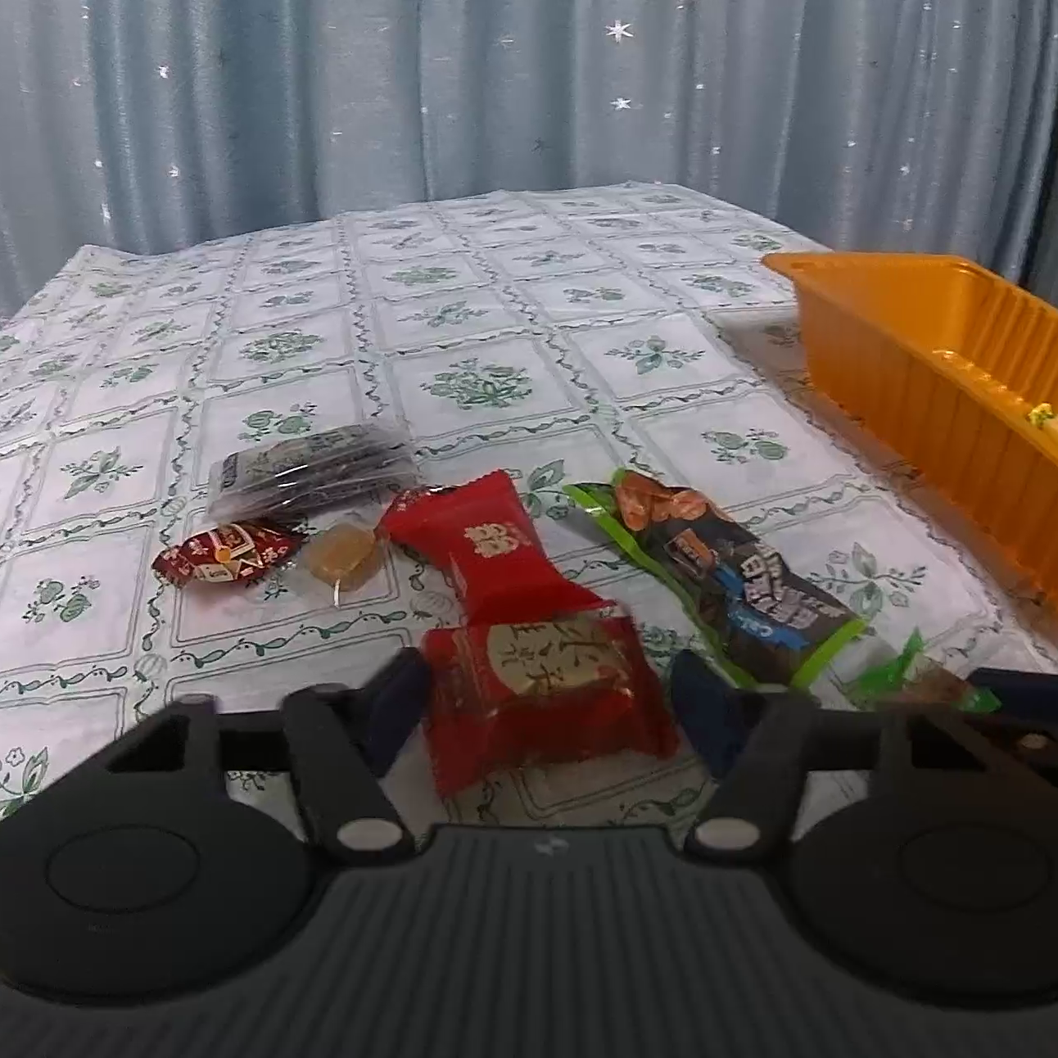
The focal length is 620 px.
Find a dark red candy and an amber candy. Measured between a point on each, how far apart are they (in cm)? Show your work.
Dark red candy: at (226, 555), depth ~ 18.9 cm
Amber candy: at (345, 555), depth ~ 20.2 cm
Offset in the image plane ~ 4.0 cm
Depth offset = 20.2 - 18.9 = 1.3 cm
Straight-line distance = sqrt(offset in the image plane**2 + depth offset**2) = sqrt(4.0**2 + 1.3**2) = 4.2 cm
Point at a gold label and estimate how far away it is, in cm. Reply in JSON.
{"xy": [558, 674], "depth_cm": 14.4}
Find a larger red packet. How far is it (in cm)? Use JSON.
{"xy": [496, 551], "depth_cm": 18.1}
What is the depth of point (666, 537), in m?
0.20
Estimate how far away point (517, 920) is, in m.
0.05
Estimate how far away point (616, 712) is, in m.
0.14
